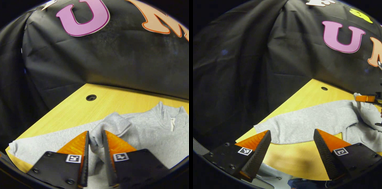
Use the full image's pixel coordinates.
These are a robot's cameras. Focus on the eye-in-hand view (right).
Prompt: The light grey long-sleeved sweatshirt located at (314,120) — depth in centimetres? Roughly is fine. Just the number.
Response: 30

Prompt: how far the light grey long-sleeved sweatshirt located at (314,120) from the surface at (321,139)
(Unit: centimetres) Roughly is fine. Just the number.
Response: 22

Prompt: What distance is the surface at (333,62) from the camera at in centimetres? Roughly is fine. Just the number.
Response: 53

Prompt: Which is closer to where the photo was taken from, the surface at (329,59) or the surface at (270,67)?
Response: surface at (329,59)

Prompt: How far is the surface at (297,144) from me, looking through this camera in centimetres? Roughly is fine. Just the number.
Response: 21

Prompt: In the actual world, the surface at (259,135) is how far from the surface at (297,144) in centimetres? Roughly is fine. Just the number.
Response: 16

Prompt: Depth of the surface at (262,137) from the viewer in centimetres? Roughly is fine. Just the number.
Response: 11

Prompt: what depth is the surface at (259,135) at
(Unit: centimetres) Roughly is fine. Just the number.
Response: 11

